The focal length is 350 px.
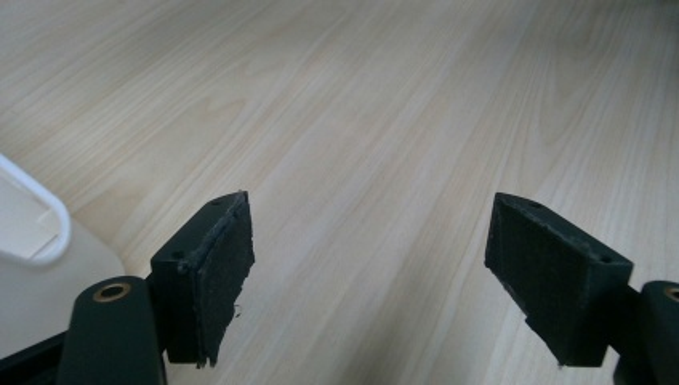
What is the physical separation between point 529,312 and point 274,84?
0.622 ft

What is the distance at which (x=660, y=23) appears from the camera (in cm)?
23.6

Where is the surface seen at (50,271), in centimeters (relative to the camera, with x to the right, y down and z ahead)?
(-8.8, 2.4, 10.5)

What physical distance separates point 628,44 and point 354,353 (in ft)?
0.86

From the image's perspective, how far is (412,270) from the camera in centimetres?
15.4

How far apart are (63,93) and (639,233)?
0.34m

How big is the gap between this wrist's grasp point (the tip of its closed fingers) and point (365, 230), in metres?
0.05

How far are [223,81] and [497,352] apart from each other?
212mm

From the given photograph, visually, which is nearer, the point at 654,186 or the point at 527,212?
the point at 527,212

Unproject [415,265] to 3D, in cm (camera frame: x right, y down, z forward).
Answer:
(3.5, 3.3, 15.5)

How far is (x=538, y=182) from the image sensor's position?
175 mm

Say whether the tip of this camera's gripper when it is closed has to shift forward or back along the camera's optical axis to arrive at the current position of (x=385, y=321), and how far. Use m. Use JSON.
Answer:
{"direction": "forward", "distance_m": 0.030}

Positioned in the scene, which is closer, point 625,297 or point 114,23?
point 625,297

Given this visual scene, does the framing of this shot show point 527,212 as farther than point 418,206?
No

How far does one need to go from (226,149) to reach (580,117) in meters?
0.20

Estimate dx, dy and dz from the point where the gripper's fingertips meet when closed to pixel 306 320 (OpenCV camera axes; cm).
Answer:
(-2.4, 4.7, 3.2)

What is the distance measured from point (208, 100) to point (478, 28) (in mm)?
190

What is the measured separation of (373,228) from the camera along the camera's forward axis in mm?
165

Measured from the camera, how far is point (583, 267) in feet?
0.22

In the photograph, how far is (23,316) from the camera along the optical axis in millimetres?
105

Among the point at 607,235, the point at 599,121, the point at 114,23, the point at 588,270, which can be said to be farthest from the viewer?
the point at 114,23

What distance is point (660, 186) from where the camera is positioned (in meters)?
0.17

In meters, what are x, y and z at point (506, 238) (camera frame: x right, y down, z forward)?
(0.044, 0.012, 0.090)

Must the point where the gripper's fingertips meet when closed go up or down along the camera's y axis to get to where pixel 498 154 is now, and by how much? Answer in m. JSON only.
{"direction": "up", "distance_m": 0.026}

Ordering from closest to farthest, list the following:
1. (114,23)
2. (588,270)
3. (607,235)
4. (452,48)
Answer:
1. (588,270)
2. (607,235)
3. (452,48)
4. (114,23)

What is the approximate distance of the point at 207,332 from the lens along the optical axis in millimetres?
68

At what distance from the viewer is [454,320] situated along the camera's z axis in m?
0.14
